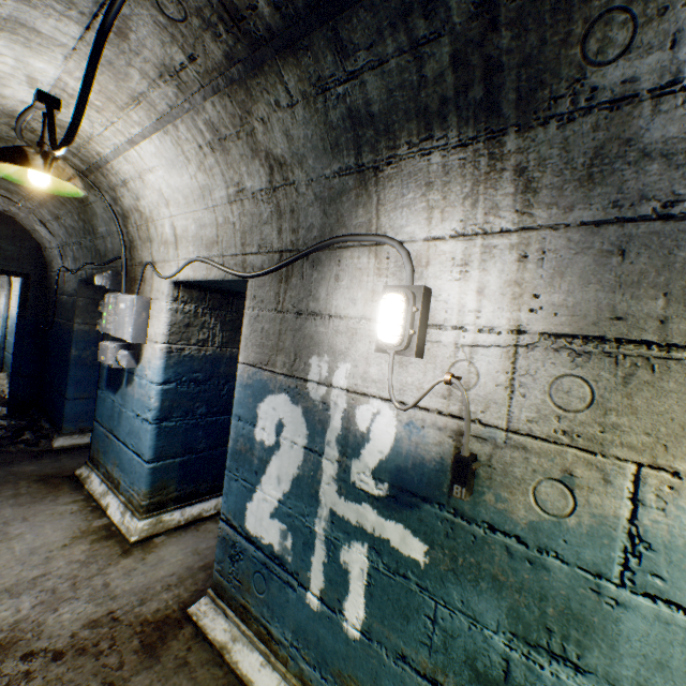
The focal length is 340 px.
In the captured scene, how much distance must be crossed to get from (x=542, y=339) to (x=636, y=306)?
245 mm

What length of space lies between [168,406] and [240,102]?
2329 millimetres

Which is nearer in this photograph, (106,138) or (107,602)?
(107,602)

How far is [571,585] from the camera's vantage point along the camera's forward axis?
39.8 inches

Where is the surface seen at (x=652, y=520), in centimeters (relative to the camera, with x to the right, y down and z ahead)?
(82, 47, 91)

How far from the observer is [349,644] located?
1.48 m

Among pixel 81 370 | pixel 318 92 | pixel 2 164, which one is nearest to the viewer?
pixel 318 92

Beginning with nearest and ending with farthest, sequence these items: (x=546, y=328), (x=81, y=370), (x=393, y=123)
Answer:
(x=546, y=328) → (x=393, y=123) → (x=81, y=370)

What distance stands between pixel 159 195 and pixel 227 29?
1.52m

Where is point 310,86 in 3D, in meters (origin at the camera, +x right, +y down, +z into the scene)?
(-0.14, -1.07, 1.43)

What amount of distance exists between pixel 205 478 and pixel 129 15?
127 inches

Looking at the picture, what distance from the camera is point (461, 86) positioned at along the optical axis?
1143mm

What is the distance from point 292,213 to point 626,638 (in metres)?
2.02

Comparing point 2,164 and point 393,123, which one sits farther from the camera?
point 2,164

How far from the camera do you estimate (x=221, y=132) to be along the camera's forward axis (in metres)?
1.86

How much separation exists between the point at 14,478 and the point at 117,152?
339 centimetres

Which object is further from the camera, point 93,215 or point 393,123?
point 93,215

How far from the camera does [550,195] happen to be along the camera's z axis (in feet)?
3.55

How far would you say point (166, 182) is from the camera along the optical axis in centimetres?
243

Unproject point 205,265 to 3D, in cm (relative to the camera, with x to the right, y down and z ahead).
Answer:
(-97, -55, 243)

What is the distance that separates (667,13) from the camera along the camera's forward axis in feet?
2.72

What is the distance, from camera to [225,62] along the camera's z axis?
5.01 feet

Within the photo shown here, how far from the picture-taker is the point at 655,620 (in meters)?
0.90
